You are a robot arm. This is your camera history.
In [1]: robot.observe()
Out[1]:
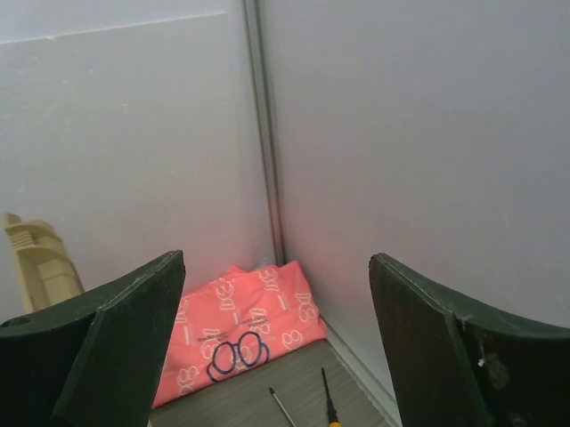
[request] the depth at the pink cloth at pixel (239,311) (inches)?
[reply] Close to 28.9 in.
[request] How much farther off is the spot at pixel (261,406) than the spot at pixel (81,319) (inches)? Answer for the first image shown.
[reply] Depth difference is 20.9 in.
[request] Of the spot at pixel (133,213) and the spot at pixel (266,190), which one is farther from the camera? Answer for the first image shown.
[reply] My answer is the spot at pixel (266,190).
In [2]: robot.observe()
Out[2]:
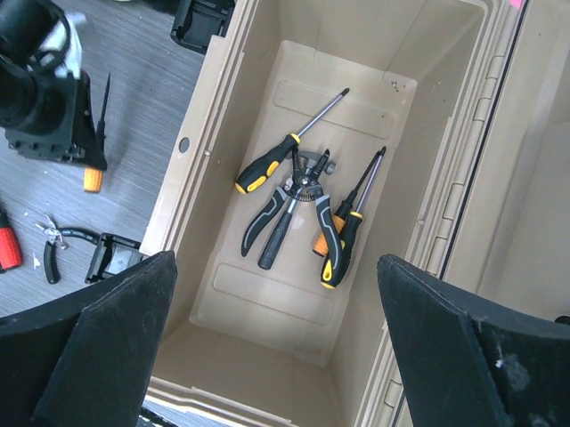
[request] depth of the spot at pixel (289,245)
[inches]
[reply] The camera is 18.6 in from the spot at pixel (289,245).
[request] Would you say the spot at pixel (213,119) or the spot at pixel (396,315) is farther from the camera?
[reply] That's the spot at pixel (213,119).
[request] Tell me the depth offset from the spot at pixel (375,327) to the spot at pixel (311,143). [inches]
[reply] It's 5.6 in farther away.
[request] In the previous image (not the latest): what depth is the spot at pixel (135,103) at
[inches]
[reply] It's roughly 22.4 in from the lens.
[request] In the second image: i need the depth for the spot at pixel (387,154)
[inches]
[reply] I'd say 18.5 in.
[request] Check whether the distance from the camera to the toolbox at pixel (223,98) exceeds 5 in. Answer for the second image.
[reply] yes
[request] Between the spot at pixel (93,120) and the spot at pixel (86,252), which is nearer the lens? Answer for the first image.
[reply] Going with the spot at pixel (93,120).
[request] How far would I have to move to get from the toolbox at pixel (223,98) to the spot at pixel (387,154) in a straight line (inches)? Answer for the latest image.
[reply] Around 9.9 in, point to point.
